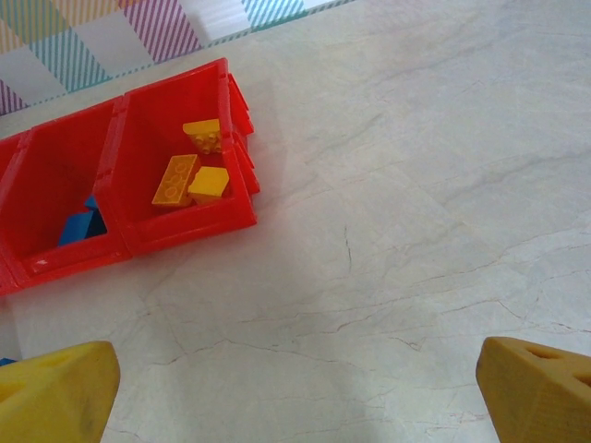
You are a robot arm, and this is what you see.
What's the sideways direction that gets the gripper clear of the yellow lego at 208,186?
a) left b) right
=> b)
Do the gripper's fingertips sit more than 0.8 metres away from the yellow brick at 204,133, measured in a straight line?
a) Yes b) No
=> b)
